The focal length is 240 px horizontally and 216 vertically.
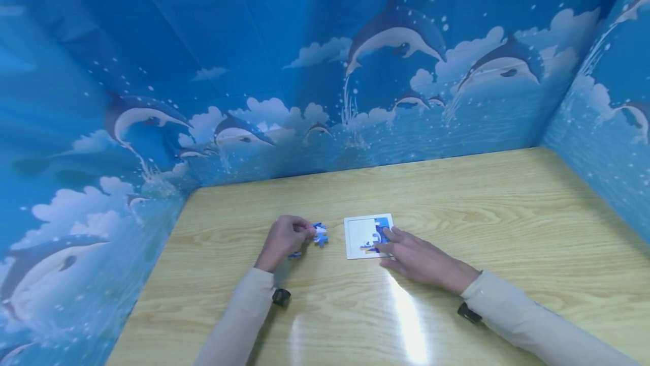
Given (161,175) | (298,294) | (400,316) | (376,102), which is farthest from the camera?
(161,175)

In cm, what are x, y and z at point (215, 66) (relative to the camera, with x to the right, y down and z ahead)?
(-21.7, -25.6, 47.5)

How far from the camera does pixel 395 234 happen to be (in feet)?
1.64

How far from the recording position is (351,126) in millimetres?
563

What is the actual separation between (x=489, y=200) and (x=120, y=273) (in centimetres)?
80.9

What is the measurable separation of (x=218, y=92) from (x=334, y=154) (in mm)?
309

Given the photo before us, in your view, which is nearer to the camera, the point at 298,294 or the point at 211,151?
the point at 298,294

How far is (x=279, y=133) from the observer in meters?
0.56

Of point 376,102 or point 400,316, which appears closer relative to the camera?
point 400,316

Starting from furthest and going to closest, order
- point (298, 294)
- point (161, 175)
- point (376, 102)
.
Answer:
point (161, 175) > point (376, 102) > point (298, 294)

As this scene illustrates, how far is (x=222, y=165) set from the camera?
67.5cm

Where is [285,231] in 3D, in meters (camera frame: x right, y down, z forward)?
(-0.077, 0.103, 0.462)

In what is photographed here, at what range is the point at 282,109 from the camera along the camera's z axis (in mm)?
513

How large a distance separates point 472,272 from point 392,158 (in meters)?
0.38

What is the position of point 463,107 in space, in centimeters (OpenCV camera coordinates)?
(30.6, -18.7, 53.5)

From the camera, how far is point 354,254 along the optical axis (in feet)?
1.67

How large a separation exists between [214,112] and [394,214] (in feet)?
1.59

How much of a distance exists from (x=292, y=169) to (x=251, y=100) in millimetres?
248

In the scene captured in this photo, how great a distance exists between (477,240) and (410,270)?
0.18 metres

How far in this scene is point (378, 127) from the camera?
581mm

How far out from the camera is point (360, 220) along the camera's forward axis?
55.6 centimetres

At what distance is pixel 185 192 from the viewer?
0.71 metres

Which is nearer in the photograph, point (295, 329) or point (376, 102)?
point (295, 329)
